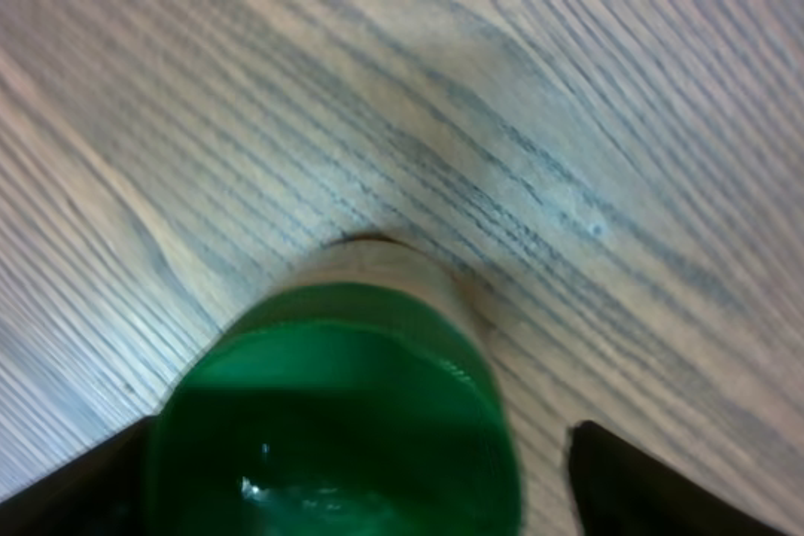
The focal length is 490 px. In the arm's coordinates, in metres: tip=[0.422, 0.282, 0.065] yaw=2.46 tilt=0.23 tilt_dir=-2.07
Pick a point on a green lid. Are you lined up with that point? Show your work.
Green lid: pixel (329, 431)
Where the gripper would land: (372, 443)
Error right in the picture: about -0.006 m
Error up in the picture: about 0.015 m
Picture right, in the arm's axes = (cos(yaw), sin(yaw)) = (cos(2.46), sin(2.46)) = (-0.777, 0.630)
Picture up, in the arm's axes = (-sin(yaw), cos(yaw)) = (-0.630, -0.777)
Move = error right * picture right + error up * picture up = -0.006 * (-0.777, 0.630) + 0.015 * (-0.630, -0.777) = (-0.005, -0.015) m
Goal = tip + move = (0.422, 0.282) + (-0.005, -0.015) = (0.417, 0.267) m
Length of the move = sqrt((-0.005)^2 + (-0.015)^2) = 0.016 m
Lined up (within 0.02 m)? 0.016 < 0.02, so yes
